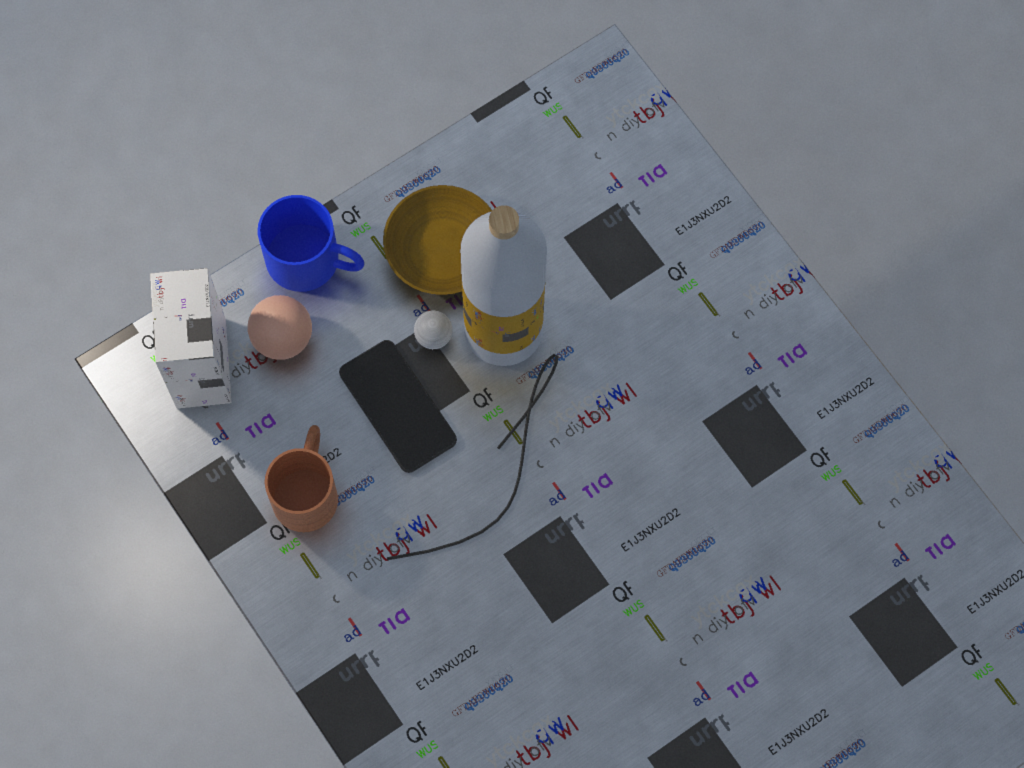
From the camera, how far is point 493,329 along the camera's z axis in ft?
7.48

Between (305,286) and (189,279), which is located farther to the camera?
(305,286)

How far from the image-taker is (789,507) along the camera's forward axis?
2.33m

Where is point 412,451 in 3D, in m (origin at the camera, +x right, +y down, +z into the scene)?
(-0.109, 0.074, 2.345)

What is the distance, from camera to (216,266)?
3076mm

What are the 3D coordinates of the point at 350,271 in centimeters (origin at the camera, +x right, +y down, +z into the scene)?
(-18.3, -12.7, 242.2)

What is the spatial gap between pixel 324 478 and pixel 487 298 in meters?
0.30

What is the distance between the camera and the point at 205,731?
286.1cm

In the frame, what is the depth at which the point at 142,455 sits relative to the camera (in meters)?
2.35

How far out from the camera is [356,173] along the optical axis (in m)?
3.12

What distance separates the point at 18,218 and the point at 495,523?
111.1 centimetres

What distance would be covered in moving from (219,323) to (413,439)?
0.25m

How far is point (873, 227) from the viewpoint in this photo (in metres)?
3.10

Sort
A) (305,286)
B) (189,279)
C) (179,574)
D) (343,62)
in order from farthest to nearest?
(343,62)
(179,574)
(305,286)
(189,279)

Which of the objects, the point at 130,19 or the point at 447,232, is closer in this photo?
the point at 447,232

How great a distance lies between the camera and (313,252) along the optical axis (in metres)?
2.42

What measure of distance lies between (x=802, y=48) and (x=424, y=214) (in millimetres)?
977
